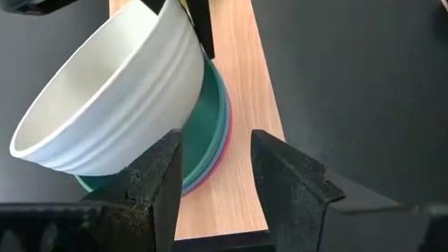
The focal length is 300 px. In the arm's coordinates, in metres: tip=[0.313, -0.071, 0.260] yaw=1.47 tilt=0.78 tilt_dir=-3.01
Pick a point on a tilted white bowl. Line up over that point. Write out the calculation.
Tilted white bowl: at (114, 87)
Where the gripper would land: (250, 193)
Error right in the picture ~ -0.053 m
Error up in the picture ~ 0.034 m
Picture right, in the arm's axes = (cos(yaw), sin(yaw)) = (cos(1.47), sin(1.47)) = (0.101, 0.995)
Picture up, in the arm's axes = (-sin(yaw), cos(yaw)) = (-0.995, 0.101)
Move = error right * picture right + error up * picture up = -0.053 * (0.101, 0.995) + 0.034 * (-0.995, 0.101) = (-0.039, -0.049) m
Goal = tip + move = (0.313, -0.071) + (-0.039, -0.049) = (0.274, -0.120) m
Distance to move = sqrt((-0.039)**2 + (-0.049)**2) = 0.063 m
Lined up before the move (within 0.02 m)? 0.063 >= 0.02, so no
